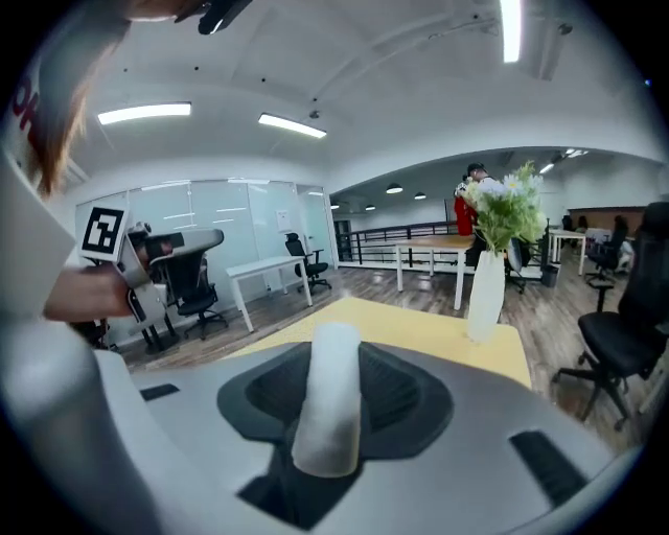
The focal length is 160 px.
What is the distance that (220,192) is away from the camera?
228.2 centimetres

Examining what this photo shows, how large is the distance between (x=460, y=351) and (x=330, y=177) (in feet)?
14.479

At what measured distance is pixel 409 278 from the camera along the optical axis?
8.823 ft

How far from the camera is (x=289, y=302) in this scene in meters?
2.426

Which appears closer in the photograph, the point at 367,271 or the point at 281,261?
the point at 281,261

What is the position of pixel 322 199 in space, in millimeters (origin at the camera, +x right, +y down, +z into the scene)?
(-336, -1741, 3883)

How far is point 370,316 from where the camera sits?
49.0cm

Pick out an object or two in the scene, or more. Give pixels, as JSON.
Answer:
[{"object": "small white cylinder", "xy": [329, 402]}]

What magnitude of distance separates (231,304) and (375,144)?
4229mm

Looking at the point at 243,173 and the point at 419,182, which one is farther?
the point at 419,182

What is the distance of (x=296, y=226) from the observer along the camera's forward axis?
10.996 feet

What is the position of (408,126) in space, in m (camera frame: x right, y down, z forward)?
(1.368, -2.631, 2.241)

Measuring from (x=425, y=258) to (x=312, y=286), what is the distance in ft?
9.523

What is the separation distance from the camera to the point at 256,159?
104.35 inches

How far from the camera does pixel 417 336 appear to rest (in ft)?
1.153

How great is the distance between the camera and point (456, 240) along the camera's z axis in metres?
1.686

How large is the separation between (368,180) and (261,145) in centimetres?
241.5
